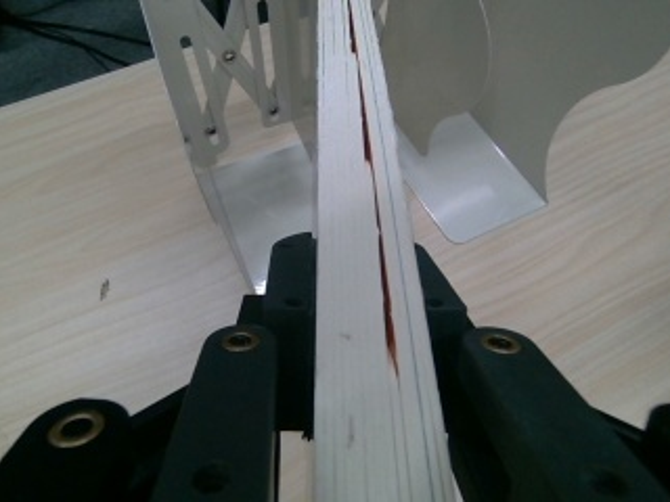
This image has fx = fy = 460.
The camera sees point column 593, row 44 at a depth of 270 millimeters.
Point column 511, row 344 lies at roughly 76 millimeters from the camera.
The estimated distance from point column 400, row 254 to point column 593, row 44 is 259 millimeters.
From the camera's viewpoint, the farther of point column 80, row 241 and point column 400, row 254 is point column 80, row 241.
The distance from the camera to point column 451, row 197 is 353 millimeters.
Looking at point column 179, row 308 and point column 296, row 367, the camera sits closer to point column 296, row 367.
